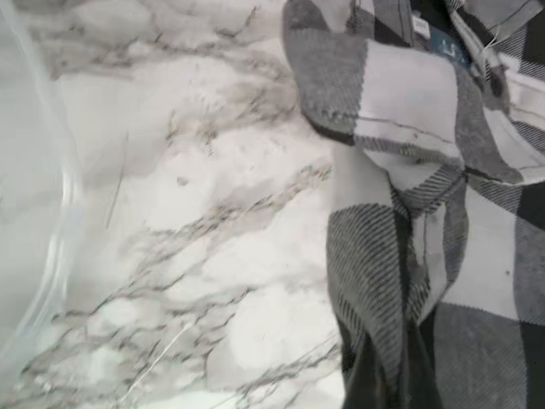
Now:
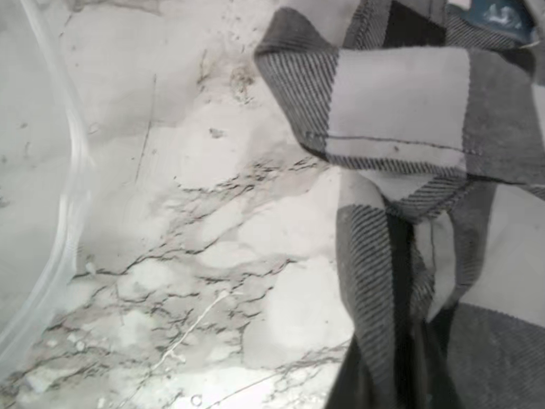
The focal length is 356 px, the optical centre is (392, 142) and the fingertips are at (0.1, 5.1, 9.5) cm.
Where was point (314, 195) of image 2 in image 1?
[271, 231]
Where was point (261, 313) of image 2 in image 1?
[224, 339]
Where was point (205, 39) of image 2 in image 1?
[174, 101]
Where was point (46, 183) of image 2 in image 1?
[25, 230]
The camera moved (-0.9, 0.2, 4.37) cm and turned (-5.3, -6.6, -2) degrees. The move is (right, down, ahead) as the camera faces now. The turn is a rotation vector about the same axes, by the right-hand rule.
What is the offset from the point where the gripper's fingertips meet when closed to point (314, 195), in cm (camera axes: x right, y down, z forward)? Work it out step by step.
Match in image 1: (271, 231)
Lens distortion: small
With the camera's turn undone = (271, 231) rotated by (5.3, 6.6, 2) degrees = (315, 191)
Shift in y = 191 - 195 = -4 px, too small to triangulate
Estimated depth: about 18.9 cm
Right of the camera: about -4.1 cm
Down from the camera: about 2.6 cm
Offset = (right, down, depth) - fingertips = (-4.1, 2.6, 18.9) - (0.1, 5.1, 9.5) = (-4.2, -2.5, 9.4) cm
Between the fingers? no
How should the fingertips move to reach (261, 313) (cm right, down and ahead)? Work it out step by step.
Match in image 1: (224, 339)
Lens distortion: small, but non-square pixels can throw off triangulation
Estimated depth: about 18.4 cm
Right of the camera: about -6.8 cm
Down from the camera: about 8.2 cm
Offset = (right, down, depth) - fingertips = (-6.8, 8.2, 18.4) - (0.1, 5.1, 9.5) = (-6.9, 3.1, 8.9) cm
Between the fingers? no
